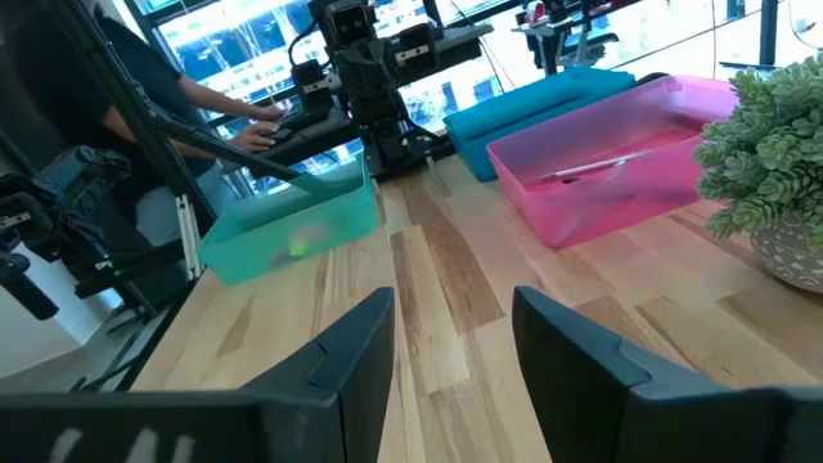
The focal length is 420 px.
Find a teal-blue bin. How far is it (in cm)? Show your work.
Pixel: (280, 226)
Edge pixels: (201, 256), (372, 190)
Apparent size = sqrt((372 - 201)^2 + (256 - 190)^2) = 183 px
Real size ≈ 24.8 cm
Distance from the camera = focal length * real size / apparent size = 420 * 24.8 / 183 = 56.9 cm
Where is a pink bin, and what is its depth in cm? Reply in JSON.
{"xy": [644, 122], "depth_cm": 53.6}
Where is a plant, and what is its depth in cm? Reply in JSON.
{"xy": [759, 154], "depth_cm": 23.3}
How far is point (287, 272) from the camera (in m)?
0.568
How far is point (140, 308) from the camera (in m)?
2.758
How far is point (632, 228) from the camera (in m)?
0.395
